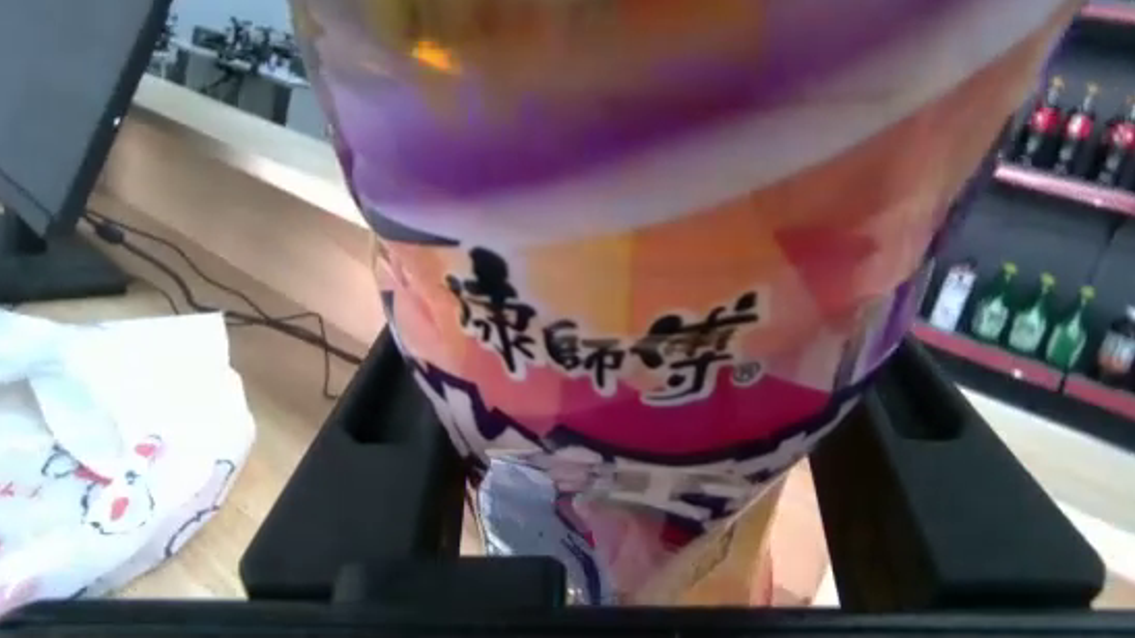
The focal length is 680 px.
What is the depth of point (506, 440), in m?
0.077
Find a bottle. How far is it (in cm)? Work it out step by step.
Position in the image: (1065, 346)
Edge pixels: (1054, 366), (1093, 288)
Span in pixels = √((1093 − 1054)² + (366 − 288)²) = 87 px
Physical span ≈ 18.5 cm
Depth = focal length × physical span / span in pixels = 680 × 18.5 / 87 = 144.6 cm
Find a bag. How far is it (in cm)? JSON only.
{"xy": [90, 419], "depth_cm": 42.5}
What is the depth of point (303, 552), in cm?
6.8
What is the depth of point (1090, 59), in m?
1.584
